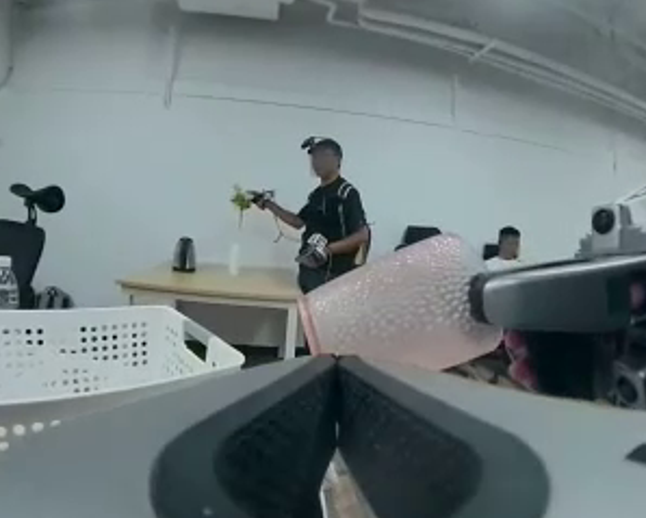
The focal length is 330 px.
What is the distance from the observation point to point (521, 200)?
2.938m

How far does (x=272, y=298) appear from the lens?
176.0cm

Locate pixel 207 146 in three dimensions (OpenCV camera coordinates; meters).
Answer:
(-0.963, -0.906, 2.486)

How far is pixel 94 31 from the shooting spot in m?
2.180

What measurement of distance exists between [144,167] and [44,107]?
1.197 meters

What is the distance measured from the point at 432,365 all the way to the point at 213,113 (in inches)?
109.59

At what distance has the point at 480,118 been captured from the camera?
279.0cm

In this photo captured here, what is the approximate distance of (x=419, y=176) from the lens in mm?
2766

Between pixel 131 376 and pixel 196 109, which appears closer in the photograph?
pixel 131 376

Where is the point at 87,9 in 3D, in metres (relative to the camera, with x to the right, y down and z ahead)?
(-2.287, -2.261, 2.130)

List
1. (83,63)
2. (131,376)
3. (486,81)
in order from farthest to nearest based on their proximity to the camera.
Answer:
(486,81), (83,63), (131,376)

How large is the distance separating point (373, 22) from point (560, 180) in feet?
8.448

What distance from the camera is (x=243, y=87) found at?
246.6cm

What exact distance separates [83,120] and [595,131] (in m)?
5.459

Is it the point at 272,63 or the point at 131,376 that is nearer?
the point at 131,376

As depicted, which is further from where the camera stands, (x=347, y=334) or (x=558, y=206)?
(x=558, y=206)

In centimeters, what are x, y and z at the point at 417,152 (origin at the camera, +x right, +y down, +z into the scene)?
(85.1, -93.6, 274.0)

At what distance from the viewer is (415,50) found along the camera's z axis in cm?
262.2

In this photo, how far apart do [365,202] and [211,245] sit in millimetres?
1332

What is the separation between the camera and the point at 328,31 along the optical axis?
2.491 m

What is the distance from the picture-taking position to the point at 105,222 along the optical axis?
2423 mm

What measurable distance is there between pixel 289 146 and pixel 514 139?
227.2 centimetres

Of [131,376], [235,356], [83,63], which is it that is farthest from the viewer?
[83,63]
